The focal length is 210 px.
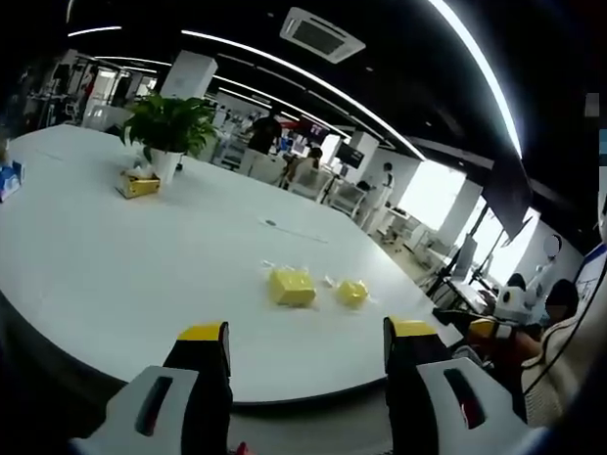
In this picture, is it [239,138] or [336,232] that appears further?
[239,138]

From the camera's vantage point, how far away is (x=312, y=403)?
23.6 centimetres

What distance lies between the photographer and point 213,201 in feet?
2.30

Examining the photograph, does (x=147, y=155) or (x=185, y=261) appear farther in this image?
(x=147, y=155)

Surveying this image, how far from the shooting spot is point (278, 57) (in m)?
3.10

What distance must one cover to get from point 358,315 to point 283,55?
4515 mm

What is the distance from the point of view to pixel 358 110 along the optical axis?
16.514 feet

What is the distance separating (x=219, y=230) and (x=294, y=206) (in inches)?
22.73

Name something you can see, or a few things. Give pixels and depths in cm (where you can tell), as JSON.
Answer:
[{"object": "yellow box", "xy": [136, 184], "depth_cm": 44.0}, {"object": "potted plant", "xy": [169, 129], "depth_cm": 49.5}, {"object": "blue packet", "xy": [3, 180]}, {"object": "big white round table", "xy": [107, 246]}, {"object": "larger block", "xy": [291, 287], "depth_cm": 41.5}]

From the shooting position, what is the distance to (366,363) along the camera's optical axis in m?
0.34

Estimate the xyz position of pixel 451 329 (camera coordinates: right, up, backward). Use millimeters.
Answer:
(591, -410, -596)

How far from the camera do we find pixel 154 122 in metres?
0.45

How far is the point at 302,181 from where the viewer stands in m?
2.90

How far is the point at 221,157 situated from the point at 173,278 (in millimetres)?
3235

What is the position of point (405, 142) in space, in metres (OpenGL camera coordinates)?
(2.733, 2.281, -4.733)

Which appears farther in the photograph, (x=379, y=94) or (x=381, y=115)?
(x=381, y=115)

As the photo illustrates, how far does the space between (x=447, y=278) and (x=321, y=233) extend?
68.8 centimetres

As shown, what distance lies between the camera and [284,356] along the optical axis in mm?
295
